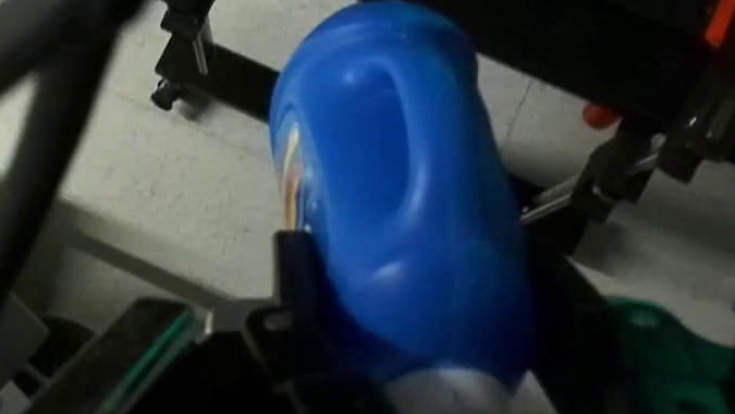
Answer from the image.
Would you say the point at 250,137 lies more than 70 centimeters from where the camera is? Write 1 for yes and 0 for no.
1
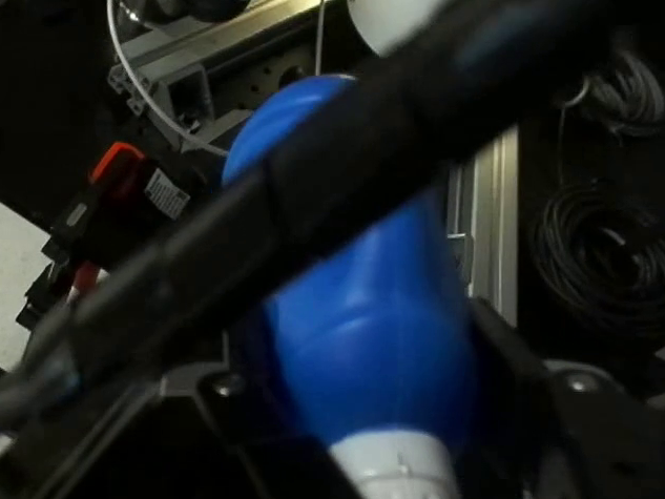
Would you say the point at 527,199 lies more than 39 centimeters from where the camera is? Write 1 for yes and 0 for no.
1
